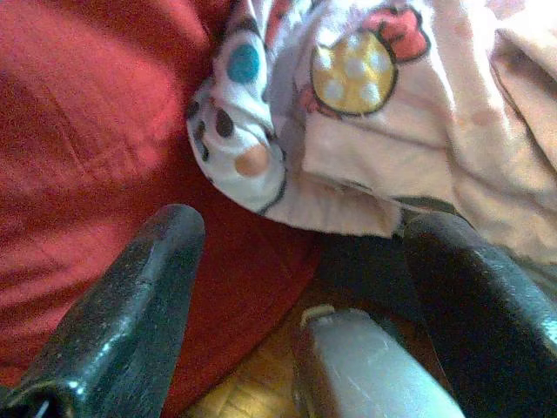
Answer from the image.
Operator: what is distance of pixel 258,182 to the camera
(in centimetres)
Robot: approximately 25.1 cm
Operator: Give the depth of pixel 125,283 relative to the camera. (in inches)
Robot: approximately 2.5 in
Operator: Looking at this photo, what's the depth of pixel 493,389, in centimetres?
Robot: approximately 6.3 cm
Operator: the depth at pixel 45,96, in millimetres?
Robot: approximately 147 mm
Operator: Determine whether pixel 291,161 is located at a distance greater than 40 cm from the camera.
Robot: no
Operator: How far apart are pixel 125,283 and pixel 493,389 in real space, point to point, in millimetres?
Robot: approximately 71 mm
